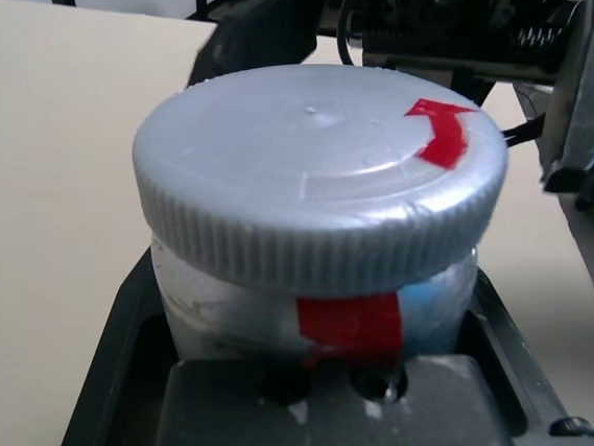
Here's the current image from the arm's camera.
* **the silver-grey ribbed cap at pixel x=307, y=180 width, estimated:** 5.5 cm
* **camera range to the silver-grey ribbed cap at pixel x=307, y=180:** 5.7 cm
